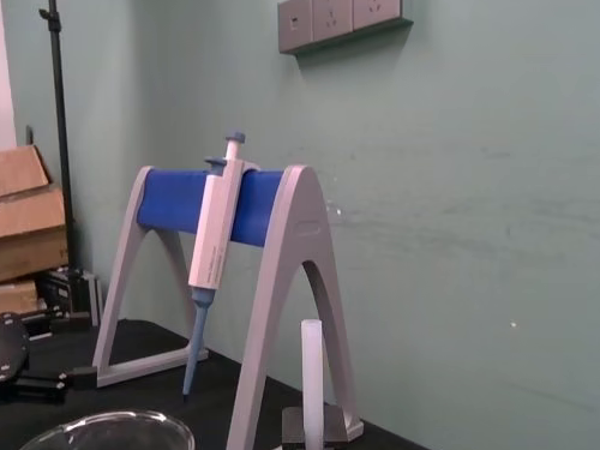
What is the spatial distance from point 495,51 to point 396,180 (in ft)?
0.739

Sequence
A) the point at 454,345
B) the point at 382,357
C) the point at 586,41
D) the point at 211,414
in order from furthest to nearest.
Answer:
the point at 382,357
the point at 454,345
the point at 586,41
the point at 211,414

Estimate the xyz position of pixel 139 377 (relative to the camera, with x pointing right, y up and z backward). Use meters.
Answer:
(-0.209, -0.199, -0.599)

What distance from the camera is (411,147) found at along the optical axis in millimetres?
740

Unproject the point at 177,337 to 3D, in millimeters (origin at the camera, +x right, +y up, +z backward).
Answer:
(-202, -186, -763)

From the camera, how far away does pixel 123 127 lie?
1.428 metres

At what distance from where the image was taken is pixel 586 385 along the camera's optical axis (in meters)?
0.589

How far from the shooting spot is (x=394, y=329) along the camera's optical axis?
0.788 meters

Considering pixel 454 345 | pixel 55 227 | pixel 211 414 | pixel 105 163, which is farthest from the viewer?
pixel 55 227

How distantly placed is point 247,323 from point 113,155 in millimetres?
785

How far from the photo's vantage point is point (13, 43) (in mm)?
2148

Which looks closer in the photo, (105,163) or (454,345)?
(454,345)

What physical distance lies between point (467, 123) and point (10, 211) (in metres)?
1.523

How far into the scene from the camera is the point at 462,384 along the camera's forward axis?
0.708 metres

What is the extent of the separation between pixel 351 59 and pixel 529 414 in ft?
1.994

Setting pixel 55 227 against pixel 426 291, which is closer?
pixel 426 291

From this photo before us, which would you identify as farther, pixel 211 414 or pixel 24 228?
pixel 24 228

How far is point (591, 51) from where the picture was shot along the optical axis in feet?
1.854

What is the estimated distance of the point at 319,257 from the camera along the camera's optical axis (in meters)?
0.415

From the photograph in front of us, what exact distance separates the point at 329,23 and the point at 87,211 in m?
1.265

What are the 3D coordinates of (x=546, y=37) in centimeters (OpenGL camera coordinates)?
(30.1, 22.9, -59.6)

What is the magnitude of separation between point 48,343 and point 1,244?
1.086 metres

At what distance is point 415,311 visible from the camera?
75.6cm
